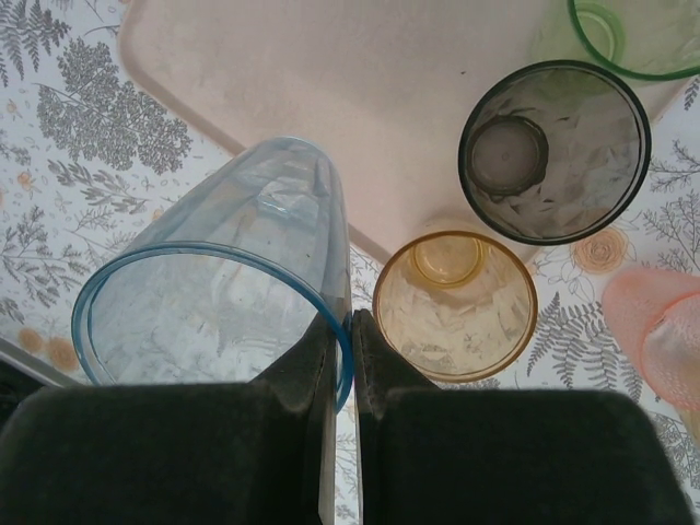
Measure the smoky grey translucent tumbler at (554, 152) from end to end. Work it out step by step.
Real size ~ 8.3 cm
Opposite edges: (458, 152), (650, 152)
Size in pixels = 650 - 458 = 192 px
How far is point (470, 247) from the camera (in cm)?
21.7
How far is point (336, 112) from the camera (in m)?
0.344
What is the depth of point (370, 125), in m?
0.342
